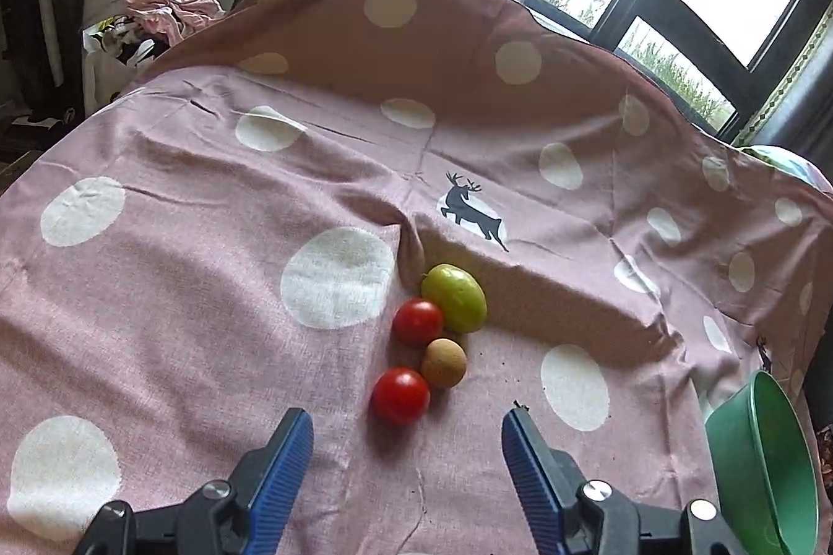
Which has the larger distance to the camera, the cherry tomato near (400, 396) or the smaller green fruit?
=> smaller green fruit
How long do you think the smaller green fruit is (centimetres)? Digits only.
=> 4.6
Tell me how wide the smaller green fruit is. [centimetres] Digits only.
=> 2.8
